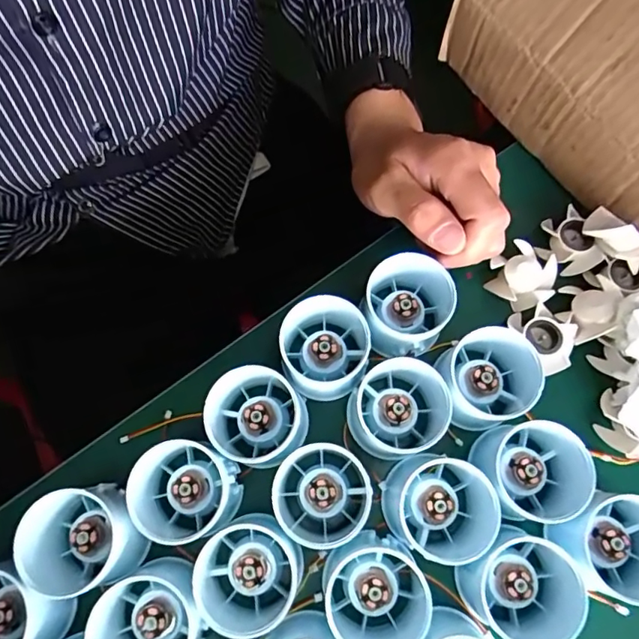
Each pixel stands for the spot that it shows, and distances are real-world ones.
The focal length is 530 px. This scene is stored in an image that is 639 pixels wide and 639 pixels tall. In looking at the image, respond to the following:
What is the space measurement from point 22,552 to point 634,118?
1.359 feet

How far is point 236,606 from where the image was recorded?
0.296 meters

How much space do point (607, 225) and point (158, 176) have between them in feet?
1.194

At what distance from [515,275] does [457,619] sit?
0.209 meters

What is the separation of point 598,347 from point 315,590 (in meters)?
0.231

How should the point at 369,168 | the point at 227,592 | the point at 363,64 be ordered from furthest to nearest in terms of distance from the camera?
the point at 363,64, the point at 369,168, the point at 227,592

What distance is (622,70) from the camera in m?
0.311

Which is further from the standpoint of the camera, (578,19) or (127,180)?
(127,180)

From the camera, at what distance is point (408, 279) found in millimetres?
341

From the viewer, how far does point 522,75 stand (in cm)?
35.0

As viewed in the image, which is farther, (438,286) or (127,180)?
(127,180)

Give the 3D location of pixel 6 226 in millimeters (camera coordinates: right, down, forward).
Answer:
(-297, -88, 499)

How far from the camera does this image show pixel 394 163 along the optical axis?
310 mm

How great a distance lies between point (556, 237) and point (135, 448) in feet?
1.001

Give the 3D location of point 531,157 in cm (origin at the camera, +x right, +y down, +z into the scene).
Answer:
(15.4, -11.8, 38.3)

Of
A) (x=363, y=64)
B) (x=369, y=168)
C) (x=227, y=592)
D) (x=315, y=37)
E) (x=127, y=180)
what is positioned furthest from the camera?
(x=127, y=180)

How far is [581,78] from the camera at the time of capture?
0.323 m

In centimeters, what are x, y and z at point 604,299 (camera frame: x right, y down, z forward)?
(17.8, -1.2, 33.0)

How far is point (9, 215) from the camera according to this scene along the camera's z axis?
0.496m

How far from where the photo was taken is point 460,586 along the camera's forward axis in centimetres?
30.1

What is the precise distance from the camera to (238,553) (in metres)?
0.294

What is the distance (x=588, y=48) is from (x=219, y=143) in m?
0.309

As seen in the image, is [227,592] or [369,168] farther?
[369,168]
